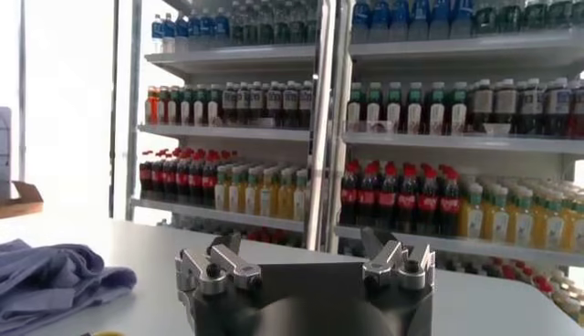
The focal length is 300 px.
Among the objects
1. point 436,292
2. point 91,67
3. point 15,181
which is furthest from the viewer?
point 15,181

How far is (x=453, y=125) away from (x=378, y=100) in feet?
0.914

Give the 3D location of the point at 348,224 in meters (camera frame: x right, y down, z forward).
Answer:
(0.201, 0.200, 1.156)

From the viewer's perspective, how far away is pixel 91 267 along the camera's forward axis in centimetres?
43.0

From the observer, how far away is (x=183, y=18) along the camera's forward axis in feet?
4.661

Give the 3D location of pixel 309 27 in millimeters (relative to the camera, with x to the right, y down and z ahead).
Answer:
(59, -586, 1232)

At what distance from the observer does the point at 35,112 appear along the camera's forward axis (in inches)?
102.09

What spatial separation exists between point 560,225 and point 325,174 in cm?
75.9

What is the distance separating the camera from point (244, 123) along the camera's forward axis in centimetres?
131.9

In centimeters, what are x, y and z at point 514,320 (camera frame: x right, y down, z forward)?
(31.4, 21.4, 43.0)

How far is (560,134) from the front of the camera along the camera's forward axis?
985 millimetres

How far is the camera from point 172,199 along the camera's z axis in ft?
4.609

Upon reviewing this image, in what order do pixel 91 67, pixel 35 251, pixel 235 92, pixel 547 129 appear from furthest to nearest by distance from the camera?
pixel 91 67, pixel 235 92, pixel 547 129, pixel 35 251

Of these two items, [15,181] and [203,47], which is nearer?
[203,47]

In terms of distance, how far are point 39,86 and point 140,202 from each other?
6.656 feet

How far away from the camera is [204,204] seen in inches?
53.14

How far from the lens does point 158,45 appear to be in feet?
4.856

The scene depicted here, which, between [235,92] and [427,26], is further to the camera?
[235,92]

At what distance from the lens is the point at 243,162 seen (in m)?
1.459

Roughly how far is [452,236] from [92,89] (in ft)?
8.785

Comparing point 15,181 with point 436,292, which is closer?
point 436,292

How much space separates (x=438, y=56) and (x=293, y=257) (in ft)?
3.135

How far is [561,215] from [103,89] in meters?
2.832
